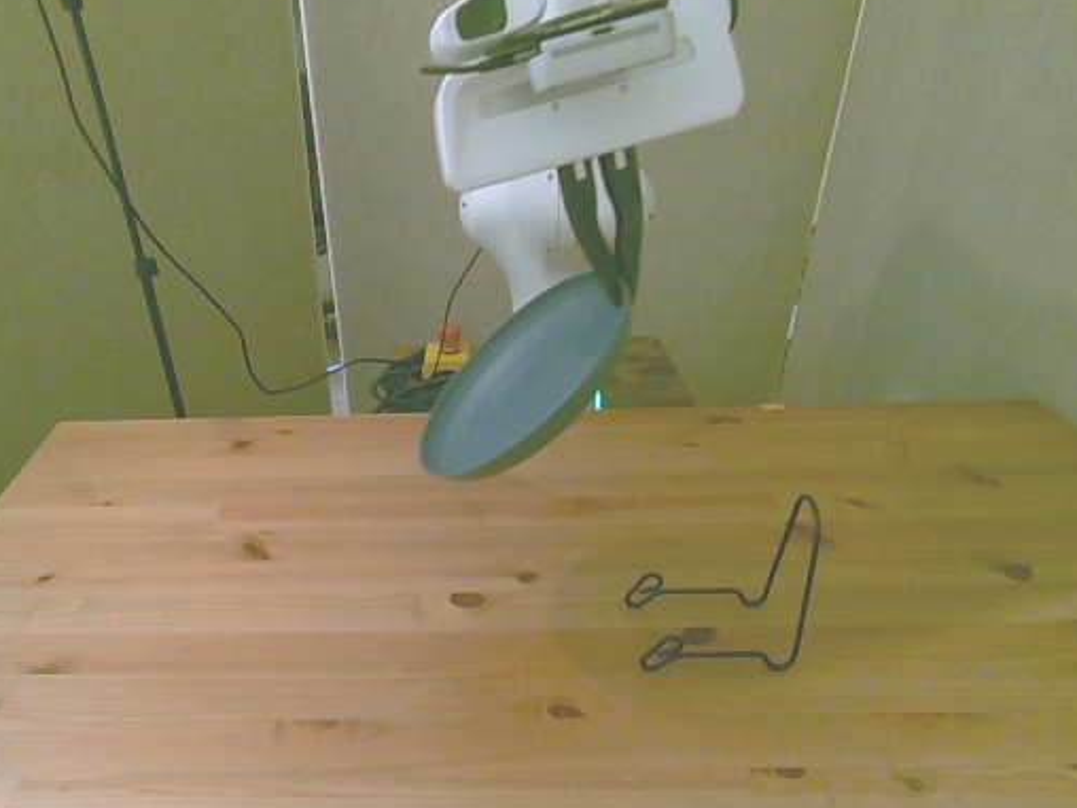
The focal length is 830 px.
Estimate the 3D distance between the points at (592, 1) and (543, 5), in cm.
2.8
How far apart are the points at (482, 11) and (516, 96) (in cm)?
5.3
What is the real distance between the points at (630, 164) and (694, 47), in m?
0.076
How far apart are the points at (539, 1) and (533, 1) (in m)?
0.004
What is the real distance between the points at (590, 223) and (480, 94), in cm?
10.8
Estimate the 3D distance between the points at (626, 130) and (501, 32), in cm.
10.0
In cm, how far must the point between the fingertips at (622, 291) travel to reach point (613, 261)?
2.5
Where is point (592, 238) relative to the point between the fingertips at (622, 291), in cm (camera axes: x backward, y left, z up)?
2.1, 2.5, 3.1
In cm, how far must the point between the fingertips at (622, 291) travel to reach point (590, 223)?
5.4
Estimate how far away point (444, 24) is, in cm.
49.4
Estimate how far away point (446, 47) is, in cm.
50.3
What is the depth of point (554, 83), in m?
0.522
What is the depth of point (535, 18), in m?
0.491
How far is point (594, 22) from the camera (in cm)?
50.0
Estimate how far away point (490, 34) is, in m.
0.498
